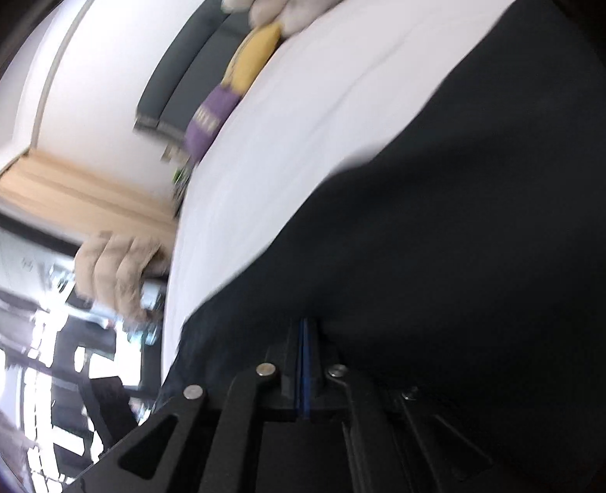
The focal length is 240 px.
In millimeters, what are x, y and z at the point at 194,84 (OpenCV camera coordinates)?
(-844, -1271, 1415)

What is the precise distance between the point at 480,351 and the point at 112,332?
9.894 ft

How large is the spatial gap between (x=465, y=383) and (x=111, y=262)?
1.69 m

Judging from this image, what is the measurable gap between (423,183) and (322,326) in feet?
0.31

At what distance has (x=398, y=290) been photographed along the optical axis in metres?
0.10

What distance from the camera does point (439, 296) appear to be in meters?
0.09

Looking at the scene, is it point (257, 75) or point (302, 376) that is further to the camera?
point (257, 75)

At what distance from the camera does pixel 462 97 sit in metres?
0.10

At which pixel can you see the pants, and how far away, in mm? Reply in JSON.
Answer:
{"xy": [460, 245], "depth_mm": 85}

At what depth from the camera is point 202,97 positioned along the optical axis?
148.9cm

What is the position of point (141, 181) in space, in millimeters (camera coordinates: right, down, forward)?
(-1609, -666, 1937)

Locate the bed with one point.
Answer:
(305, 128)

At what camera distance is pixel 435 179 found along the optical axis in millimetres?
103

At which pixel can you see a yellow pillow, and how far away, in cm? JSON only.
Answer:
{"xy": [255, 59], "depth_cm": 85.8}

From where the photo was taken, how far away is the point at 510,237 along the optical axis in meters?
0.07

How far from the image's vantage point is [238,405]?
59mm

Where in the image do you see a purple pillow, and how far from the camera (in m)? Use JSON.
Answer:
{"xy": [209, 121], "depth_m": 1.009}

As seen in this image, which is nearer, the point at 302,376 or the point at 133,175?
the point at 302,376

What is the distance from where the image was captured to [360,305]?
0.380 ft

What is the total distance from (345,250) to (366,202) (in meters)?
0.03

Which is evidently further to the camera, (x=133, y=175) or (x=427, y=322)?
(x=133, y=175)
